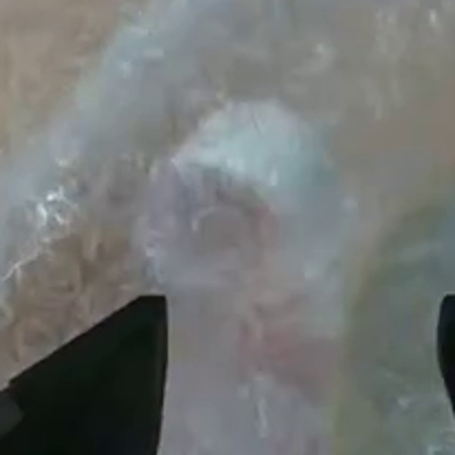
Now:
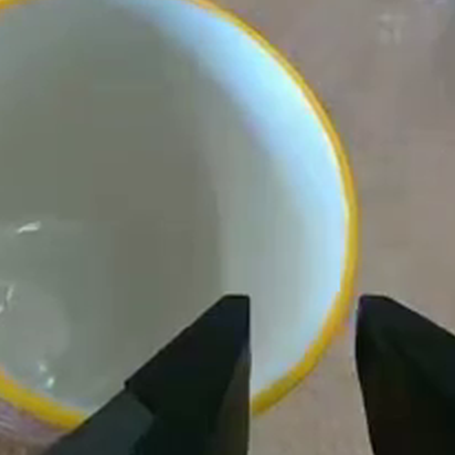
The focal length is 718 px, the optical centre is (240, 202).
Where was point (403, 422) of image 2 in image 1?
on the gripper
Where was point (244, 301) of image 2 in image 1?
on the gripper
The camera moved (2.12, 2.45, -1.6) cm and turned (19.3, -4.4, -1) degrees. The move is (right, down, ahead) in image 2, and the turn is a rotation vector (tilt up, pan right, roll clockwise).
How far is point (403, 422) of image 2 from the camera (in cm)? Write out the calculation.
Match in image 1: it moves with the camera, so can't triangulate
Estimated depth ≈ 8.5 cm
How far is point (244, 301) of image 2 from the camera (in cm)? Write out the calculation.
Match in image 1: it moves with the camera, so can't triangulate
Estimated depth ≈ 10.2 cm
